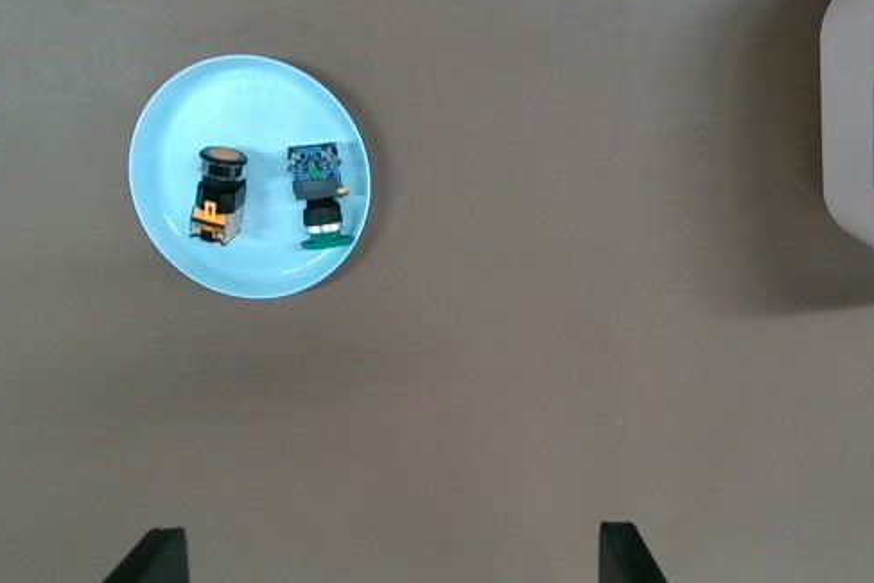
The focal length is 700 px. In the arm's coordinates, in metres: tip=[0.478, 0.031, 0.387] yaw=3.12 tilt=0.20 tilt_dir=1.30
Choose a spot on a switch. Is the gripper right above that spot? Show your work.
Switch: at (218, 192)
Where the gripper would land: (453, 211)
Gap right in the image ≈ -0.172 m
Gap up in the image ≈ 0.023 m
Image right, in the arm's axes = (cos(yaw), sin(yaw)) = (cos(3.12), sin(3.12)) = (-1.000, 0.022)
Image up, in the arm's axes = (-sin(yaw), cos(yaw)) = (-0.022, -1.000)
Move = gap right × image right + gap up × image up = -0.172 × (-1.000, 0.022) + 0.023 × (-0.022, -1.000) = (0.171, -0.027) m
New position = tip + move = (0.478, 0.031) + (0.171, -0.027) = (0.649, 0.004) m
Length of the move = √(0.171² + (-0.027)²) = 0.173 m
Lined up (within 0.02 m)? 0.173 ≥ 0.02, so no
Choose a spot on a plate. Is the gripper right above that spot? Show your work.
Plate: at (248, 124)
Where the gripper would land: (453, 211)
Gap right in the image ≈ -0.156 m
Gap up in the image ≈ 0.070 m
Image right, in the arm's axes = (cos(yaw), sin(yaw)) = (cos(3.12), sin(3.12)) = (-1.000, 0.022)
Image up, in the arm's axes = (-sin(yaw), cos(yaw)) = (-0.022, -1.000)
Move = gap right × image right + gap up × image up = -0.156 × (-1.000, 0.022) + 0.070 × (-0.022, -1.000) = (0.154, -0.073) m
New position = tip + move = (0.478, 0.031) + (0.154, -0.073) = (0.632, -0.042) m
Length of the move = √(0.154² + (-0.073)²) = 0.170 m
Lined up (within 0.02 m)? 0.170 ≥ 0.02, so no
